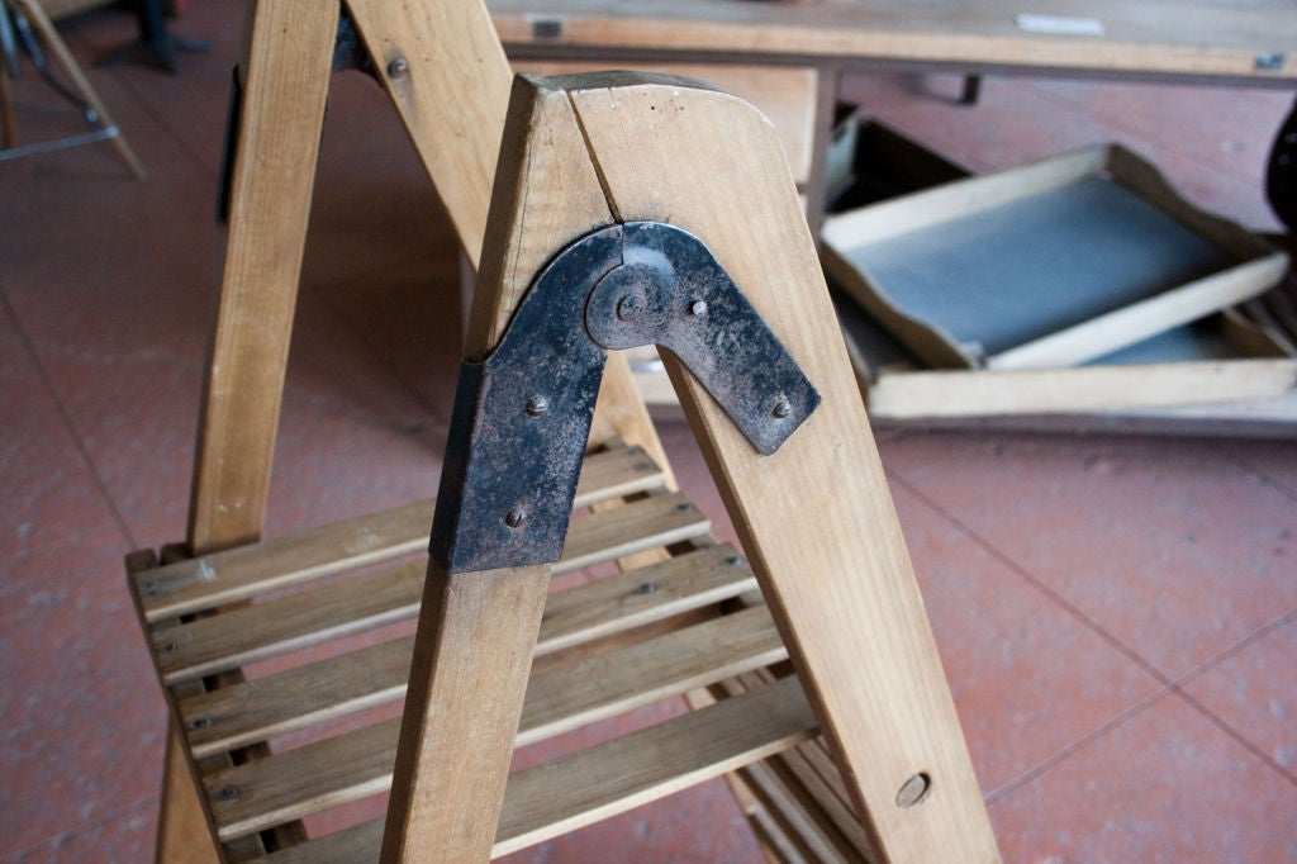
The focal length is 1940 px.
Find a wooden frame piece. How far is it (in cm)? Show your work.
Location: (830, 457)
Edge pixels: (661, 82), (954, 860)
Span in pixels = sqrt((954 - 661)^2 + (860 - 82)^2) = 831 px
Actual span: about 39.7 cm
Depth = focal length * actual span / span in pixels = 1940 * 39.7 / 831 = 92.7 cm
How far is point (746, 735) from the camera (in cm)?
108.8
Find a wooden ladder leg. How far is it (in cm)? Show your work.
Location: (512, 597)
Edge pixels: (440, 857), (549, 94)
Span in pixels = sqrt((549 - 440)^2 + (857 - 94)^2) = 771 px
Actual span: about 34.4 cm
Depth = focal length * actual span / span in pixels = 1940 * 34.4 / 771 = 86.6 cm
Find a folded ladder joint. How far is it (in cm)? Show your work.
Location: (568, 374)
Edge pixels: (431, 541), (731, 280)
Span in pixels = sqrt((731 - 431)^2 + (541 - 280)^2) = 398 px
Actual span: about 16.9 cm
Depth = focal length * actual span / span in pixels = 1940 * 16.9 / 398 = 82.4 cm
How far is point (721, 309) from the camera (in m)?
0.850
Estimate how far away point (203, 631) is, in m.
1.161
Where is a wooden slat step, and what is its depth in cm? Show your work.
Location: (541, 716)
Edge pixels: (214, 810), (774, 634)
Span in pixels = sqrt((774 - 214)^2 + (810 - 634)^2) = 587 px
Actual span: about 33.0 cm
Depth = focal length * actual span / span in pixels = 1940 * 33.0 / 587 = 109.1 cm
